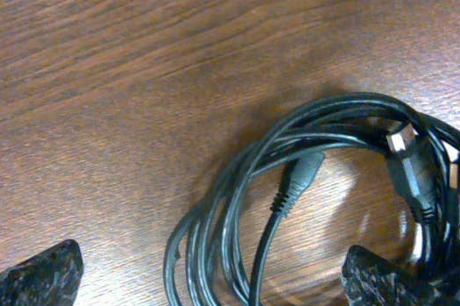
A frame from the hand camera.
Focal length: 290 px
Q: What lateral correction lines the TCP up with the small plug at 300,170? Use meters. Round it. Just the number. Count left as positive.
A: -0.04
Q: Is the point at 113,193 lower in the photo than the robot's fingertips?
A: no
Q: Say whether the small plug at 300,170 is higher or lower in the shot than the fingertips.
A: higher
